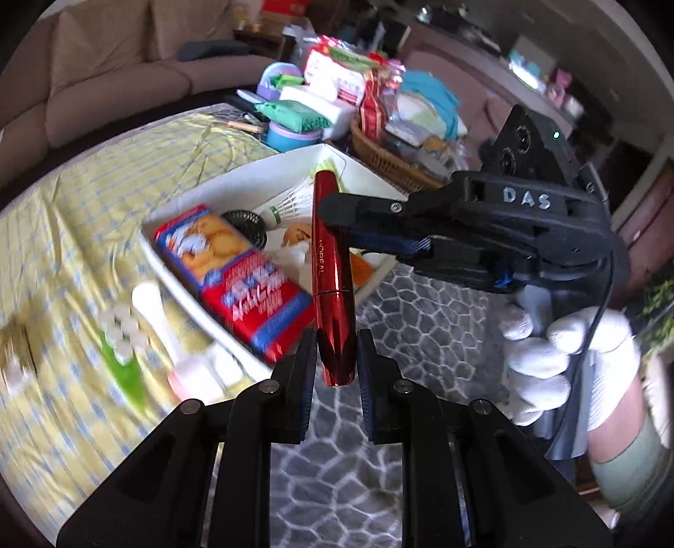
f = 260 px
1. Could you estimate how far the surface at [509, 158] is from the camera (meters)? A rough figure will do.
0.13
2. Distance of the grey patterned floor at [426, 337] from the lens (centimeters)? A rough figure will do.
32
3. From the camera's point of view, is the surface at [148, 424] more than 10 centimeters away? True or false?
true
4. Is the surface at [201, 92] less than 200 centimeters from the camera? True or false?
true
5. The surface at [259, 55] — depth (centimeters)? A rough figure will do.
104
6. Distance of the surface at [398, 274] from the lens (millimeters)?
371
